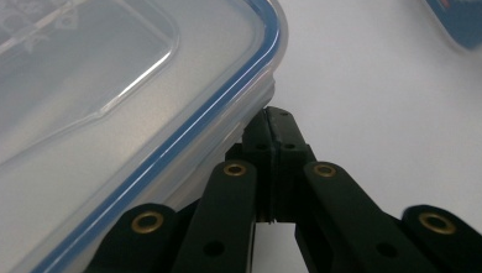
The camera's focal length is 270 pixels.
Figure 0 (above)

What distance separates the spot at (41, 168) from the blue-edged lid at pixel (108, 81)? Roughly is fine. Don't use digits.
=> Two inches.
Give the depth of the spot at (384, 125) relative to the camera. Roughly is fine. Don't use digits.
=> Six inches.
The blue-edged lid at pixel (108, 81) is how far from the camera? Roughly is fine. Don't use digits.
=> Five inches.
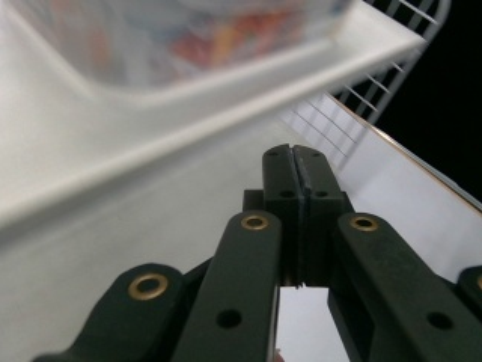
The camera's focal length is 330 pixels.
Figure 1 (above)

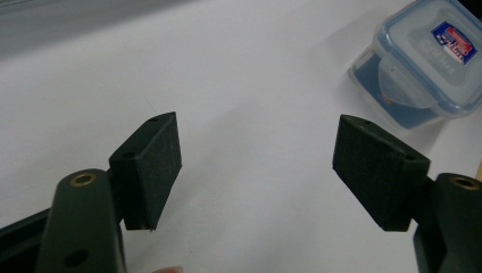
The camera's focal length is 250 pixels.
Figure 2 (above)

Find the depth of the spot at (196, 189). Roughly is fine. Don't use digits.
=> Six inches.
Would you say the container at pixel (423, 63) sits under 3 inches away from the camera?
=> No.
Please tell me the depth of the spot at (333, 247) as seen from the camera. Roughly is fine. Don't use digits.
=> Six inches.
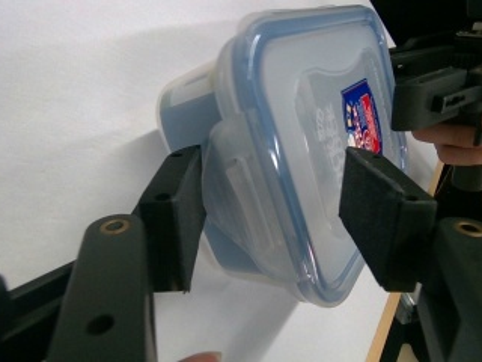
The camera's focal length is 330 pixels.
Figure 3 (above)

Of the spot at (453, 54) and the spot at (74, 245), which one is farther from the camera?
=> The spot at (453, 54).
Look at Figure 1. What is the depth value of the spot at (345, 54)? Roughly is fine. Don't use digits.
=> Nine inches.
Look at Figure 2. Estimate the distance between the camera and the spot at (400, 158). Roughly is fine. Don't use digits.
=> Three inches.
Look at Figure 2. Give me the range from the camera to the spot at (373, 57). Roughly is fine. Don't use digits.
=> Eight inches.
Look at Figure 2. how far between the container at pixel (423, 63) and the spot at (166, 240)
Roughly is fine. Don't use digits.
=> Nine inches.
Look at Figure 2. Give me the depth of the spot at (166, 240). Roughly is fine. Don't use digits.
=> Five inches.
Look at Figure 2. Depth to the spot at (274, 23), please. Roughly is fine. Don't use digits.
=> Nine inches.
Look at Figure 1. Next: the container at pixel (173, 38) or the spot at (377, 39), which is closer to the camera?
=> The container at pixel (173, 38).
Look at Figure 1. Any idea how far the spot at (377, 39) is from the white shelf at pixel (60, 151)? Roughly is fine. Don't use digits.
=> Ten inches.
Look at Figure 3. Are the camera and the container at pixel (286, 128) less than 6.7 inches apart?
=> Yes.
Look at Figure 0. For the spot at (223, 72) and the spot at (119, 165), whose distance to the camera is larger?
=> The spot at (223, 72).
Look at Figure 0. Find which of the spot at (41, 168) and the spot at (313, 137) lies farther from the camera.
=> The spot at (313, 137).
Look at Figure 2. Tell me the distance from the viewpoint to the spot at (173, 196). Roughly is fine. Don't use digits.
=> Five inches.
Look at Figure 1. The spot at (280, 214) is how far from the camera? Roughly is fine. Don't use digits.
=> Three inches.
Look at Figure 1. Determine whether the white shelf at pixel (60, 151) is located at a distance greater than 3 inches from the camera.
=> Yes.
